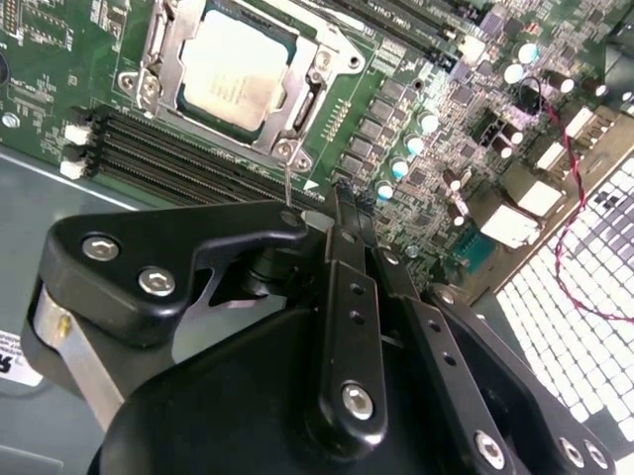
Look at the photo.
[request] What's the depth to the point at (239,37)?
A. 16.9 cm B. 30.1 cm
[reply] A
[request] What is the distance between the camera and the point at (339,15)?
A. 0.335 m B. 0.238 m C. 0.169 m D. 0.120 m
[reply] C
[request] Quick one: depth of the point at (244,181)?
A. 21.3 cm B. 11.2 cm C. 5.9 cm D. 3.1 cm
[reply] A
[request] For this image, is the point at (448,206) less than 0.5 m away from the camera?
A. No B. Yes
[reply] B
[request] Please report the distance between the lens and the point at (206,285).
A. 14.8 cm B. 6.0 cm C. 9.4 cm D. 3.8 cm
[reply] C
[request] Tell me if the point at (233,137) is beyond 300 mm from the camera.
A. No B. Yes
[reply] A
